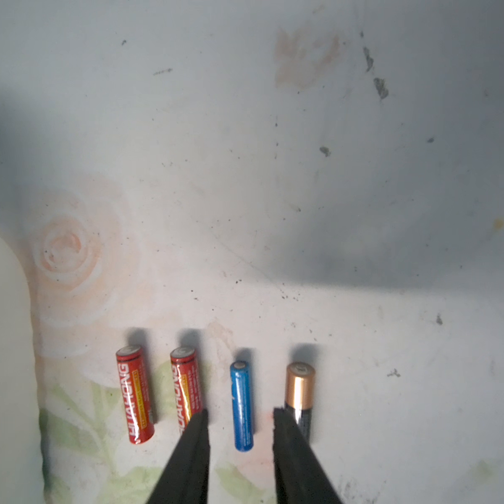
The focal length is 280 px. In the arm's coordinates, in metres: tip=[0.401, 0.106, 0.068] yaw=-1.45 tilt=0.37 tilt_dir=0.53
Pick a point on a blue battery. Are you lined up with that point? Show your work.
Blue battery: at (240, 370)
Spot straight below the gripper: (248, 346)
Error right in the image ≈ -0.004 m
Error up in the image ≈ -0.010 m
Image right, in the arm's axes = (cos(yaw), sin(yaw)) = (cos(-1.45), sin(-1.45)) = (0.121, -0.993)
Image up, in the arm's axes = (-sin(yaw), cos(yaw)) = (0.993, 0.121)
Move = error right · image right + error up · image up = -0.004 · (0.121, -0.993) + (-0.010) · (0.993, 0.121) = (-0.010, 0.003) m
Goal = tip + move = (0.401, 0.106) + (-0.010, 0.003) = (0.391, 0.109) m
Distance to move = √((-0.010)² + 0.003²) = 0.010 m
Lined up (within 0.02 m)? 0.010 < 0.02, so yes
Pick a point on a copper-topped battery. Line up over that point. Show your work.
Copper-topped battery: at (298, 370)
Spot straight below the gripper: (248, 346)
Error right in the image ≈ 0.025 m
Error up in the image ≈ -0.007 m
Image right, in the arm's axes = (cos(yaw), sin(yaw)) = (cos(-1.45), sin(-1.45)) = (0.121, -0.993)
Image up, in the arm's axes = (-sin(yaw), cos(yaw)) = (0.993, 0.121)
Move = error right · image right + error up · image up = 0.025 · (0.121, -0.993) + (-0.007) · (0.993, 0.121) = (-0.004, -0.026) m
Goal = tip + move = (0.401, 0.106) + (-0.004, -0.026) = (0.397, 0.080) m
Distance to move = √((-0.004)² + (-0.026)²) = 0.026 m
Lined up before moving (within 0.02 m)? 0.026 ≥ 0.02, so no
